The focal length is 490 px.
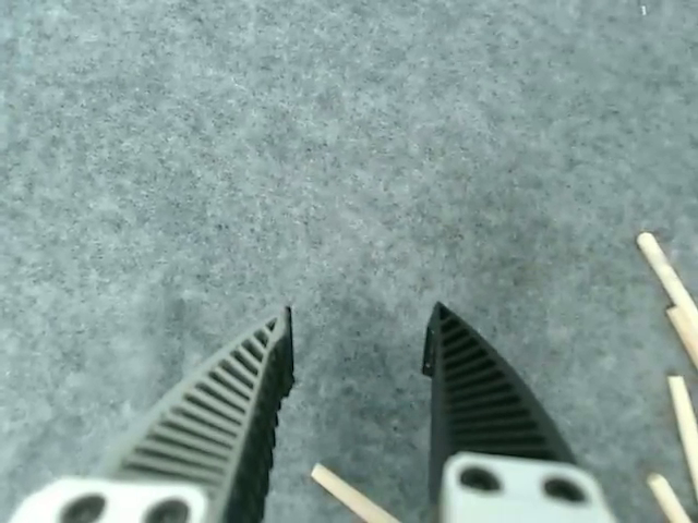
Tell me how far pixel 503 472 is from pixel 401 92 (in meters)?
0.13

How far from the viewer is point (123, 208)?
155 mm

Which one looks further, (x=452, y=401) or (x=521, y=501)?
(x=452, y=401)

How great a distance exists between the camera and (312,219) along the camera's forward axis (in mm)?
159

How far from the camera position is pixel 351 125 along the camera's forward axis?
0.17 metres

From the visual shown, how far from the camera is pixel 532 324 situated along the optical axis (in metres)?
0.16

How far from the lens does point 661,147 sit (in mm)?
176

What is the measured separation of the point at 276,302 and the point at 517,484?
96 mm

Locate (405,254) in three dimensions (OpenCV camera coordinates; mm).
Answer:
(19, -4, 160)

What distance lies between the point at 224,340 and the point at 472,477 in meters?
0.09

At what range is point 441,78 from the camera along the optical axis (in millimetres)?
174

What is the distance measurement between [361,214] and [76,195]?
3.53 inches

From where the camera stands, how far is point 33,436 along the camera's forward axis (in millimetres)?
139

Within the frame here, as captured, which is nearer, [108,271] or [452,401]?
[452,401]

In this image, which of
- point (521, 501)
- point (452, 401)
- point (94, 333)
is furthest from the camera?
point (94, 333)

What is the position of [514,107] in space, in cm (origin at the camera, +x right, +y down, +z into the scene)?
(5.9, -5.6, 17.4)

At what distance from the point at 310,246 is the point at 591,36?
0.431ft

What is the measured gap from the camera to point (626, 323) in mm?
161

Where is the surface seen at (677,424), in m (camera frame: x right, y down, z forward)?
(0.105, 0.050, 0.156)

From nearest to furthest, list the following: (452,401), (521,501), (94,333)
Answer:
(521,501), (452,401), (94,333)

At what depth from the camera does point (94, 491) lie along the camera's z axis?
0.07 meters

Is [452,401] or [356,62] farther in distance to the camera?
[356,62]

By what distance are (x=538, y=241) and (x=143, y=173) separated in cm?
13.1
